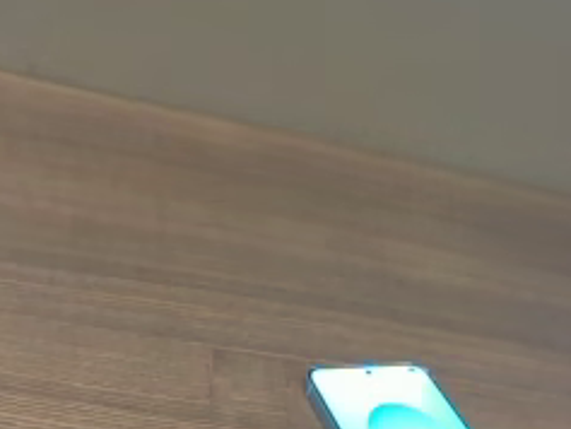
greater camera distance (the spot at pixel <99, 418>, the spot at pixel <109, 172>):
spot at pixel <109, 172>
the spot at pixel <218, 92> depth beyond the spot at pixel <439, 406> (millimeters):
230
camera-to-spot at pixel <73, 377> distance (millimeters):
327
